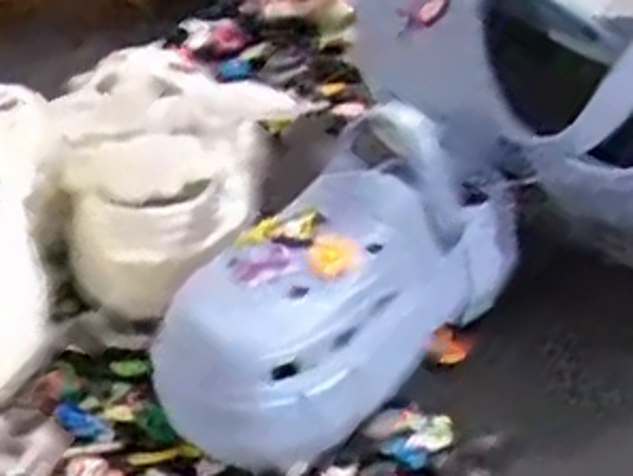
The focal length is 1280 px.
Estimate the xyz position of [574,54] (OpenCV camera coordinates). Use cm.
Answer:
(15.6, -11.1, 76.5)

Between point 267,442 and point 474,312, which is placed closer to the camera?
point 267,442

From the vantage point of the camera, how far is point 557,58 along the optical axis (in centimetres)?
77.1

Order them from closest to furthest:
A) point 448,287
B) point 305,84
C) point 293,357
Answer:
point 293,357
point 448,287
point 305,84

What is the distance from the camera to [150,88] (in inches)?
30.46

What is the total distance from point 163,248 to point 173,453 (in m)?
0.114

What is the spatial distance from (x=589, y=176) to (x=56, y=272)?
31.4 centimetres

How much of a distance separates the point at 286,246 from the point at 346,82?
355 millimetres

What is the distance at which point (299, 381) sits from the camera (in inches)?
24.87

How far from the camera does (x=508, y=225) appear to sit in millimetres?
746

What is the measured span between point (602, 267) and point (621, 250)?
1.6 cm

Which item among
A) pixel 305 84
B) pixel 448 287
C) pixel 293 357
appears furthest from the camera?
pixel 305 84

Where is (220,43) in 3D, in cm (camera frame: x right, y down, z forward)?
(-8.4, -17.1, 113.1)

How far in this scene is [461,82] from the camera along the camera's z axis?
2.578 ft

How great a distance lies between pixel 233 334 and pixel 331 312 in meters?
0.053

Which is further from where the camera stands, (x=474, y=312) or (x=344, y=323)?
(x=474, y=312)

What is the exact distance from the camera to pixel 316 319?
640 mm

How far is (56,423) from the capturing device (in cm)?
68.0

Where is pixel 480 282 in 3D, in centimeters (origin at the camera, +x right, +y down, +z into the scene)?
(9.5, 2.6, 73.5)

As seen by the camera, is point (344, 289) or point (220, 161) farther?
point (220, 161)

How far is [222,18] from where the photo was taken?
112.2cm

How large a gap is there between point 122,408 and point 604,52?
351 millimetres

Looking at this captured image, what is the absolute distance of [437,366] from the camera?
754mm
